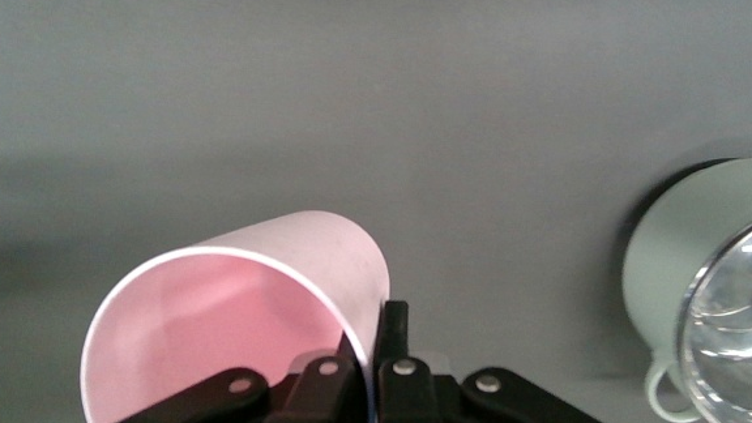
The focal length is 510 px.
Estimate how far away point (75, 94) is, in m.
0.51
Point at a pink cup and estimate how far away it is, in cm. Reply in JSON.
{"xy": [260, 295], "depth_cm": 21.0}
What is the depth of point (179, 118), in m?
0.52
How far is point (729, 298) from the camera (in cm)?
51.8
